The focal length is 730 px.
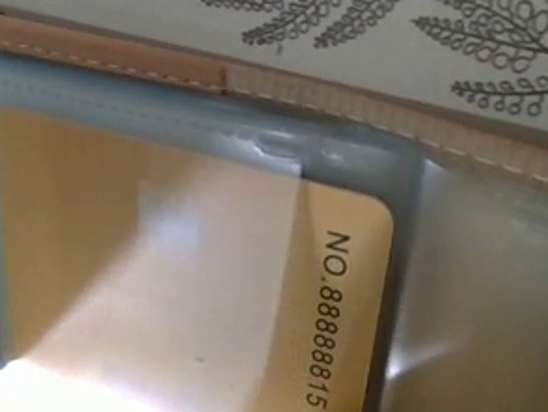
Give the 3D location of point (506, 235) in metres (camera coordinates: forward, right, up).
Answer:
(0.074, 0.023, -0.003)

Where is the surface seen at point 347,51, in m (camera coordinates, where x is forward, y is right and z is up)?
(0.081, 0.008, 0.017)

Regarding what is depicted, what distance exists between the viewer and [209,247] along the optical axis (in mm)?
90

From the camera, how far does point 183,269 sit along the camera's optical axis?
93mm

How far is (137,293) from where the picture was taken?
0.098 meters

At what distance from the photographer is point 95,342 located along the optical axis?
10.5cm

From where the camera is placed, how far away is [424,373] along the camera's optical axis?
84 millimetres

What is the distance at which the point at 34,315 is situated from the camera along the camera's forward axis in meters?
0.109

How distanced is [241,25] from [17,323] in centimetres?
5.9

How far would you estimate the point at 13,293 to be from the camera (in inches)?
4.30

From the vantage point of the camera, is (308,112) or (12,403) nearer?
(308,112)

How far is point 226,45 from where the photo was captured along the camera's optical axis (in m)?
0.088

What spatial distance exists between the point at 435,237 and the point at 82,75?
4.8cm

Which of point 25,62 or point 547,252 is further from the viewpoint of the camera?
point 25,62

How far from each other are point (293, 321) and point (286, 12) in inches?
1.44

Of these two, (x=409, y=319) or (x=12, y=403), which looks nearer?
(x=409, y=319)

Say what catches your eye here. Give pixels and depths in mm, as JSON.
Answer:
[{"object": "card holder", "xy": [75, 45], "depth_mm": 95}, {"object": "orange credit card", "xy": [94, 243], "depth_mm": 98}]

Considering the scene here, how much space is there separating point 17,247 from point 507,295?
6.8 cm
